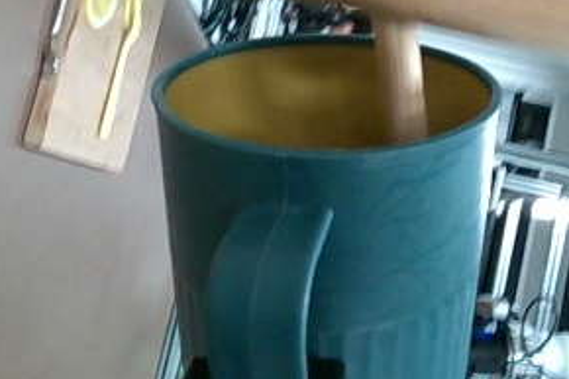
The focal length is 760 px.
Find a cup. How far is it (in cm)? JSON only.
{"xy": [328, 240], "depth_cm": 14.6}
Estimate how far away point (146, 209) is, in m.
1.305
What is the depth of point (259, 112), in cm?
21.3
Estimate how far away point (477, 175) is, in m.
0.160
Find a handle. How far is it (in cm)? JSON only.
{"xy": [271, 246], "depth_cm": 13.4}
